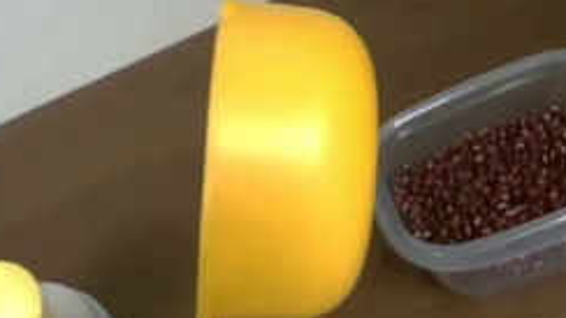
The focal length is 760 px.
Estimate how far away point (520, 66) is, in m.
0.46
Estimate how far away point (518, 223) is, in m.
0.42
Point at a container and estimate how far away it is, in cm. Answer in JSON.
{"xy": [560, 77], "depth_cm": 45.3}
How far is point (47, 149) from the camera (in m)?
0.73
